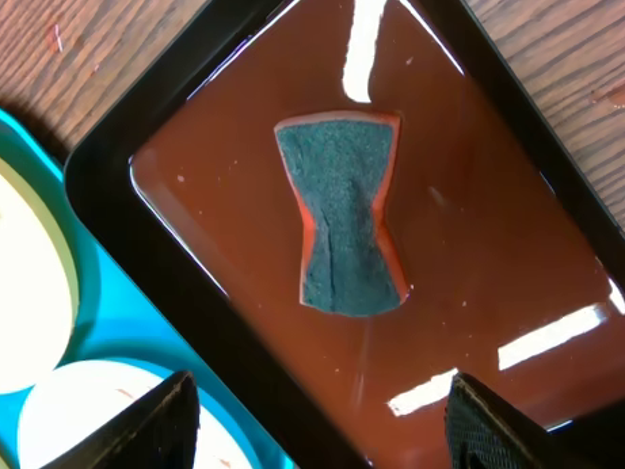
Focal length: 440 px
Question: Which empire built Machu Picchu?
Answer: The Inca Empire built Machu Picchu in the 15th century.

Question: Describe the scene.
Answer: A dark green, hourglass-shaped item with orange edges lies on a glossy brown surface with a black rim. To the left, white round objects sit on something bright blue, and wood-grain surface shows around the top. Two dark gripper fingers reach in from the bottom edge.

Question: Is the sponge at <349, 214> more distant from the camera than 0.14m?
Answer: yes

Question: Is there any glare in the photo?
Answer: Yes, bright white reflections show on the shiny brown surface.

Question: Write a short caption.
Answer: Green and orange sponge-like item on a brown tray

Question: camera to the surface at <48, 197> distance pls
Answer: 0.253m

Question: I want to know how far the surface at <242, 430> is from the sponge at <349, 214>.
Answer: 0.162m

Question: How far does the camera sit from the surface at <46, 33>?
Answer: 0.231m

